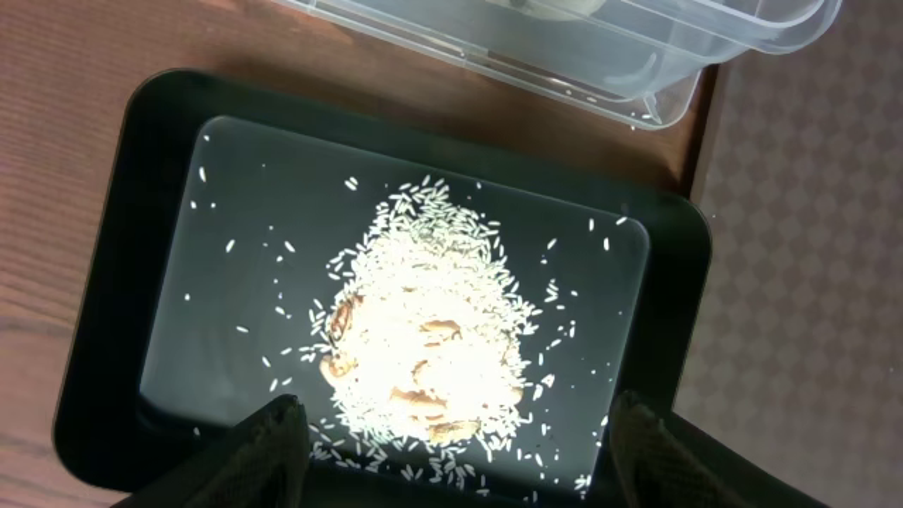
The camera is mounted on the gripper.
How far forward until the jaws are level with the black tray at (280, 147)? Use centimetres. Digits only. 16.5
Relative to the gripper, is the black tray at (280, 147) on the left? Yes
